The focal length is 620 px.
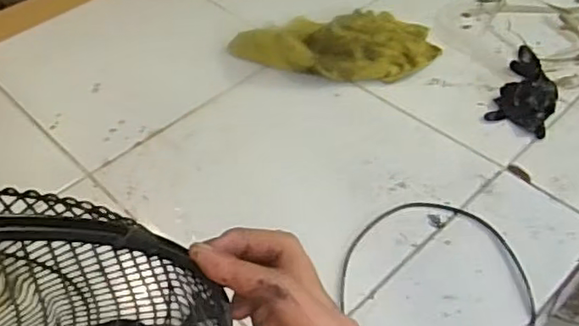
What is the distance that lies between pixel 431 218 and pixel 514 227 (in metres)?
0.101

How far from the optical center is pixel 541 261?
2.394ft

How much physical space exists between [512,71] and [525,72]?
0.78 inches

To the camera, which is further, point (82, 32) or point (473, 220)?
point (82, 32)

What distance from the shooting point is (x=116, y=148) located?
902mm

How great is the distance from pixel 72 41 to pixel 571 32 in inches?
35.14

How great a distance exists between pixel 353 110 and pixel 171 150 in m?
0.282

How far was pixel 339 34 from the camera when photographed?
1029mm

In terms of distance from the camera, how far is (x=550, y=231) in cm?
76.3

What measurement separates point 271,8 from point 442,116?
45.6 centimetres

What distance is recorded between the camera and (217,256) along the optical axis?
298mm

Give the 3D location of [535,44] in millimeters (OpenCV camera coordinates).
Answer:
(424, -205, 1065)

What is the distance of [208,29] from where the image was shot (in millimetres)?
1162

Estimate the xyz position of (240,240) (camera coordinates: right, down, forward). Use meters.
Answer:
(-0.026, 0.040, 0.324)

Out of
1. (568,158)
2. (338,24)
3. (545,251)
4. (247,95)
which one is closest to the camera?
(545,251)

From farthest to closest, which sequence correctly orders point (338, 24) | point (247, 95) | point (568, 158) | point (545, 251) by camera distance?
point (338, 24) > point (247, 95) > point (568, 158) > point (545, 251)

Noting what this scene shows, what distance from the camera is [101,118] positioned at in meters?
0.948

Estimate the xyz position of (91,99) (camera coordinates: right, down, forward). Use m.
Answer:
(-0.320, -0.102, 0.990)

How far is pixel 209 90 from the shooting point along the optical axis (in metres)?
0.996

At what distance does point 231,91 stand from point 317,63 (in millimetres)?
144

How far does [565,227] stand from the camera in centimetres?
76.7

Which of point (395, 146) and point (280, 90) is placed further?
point (280, 90)
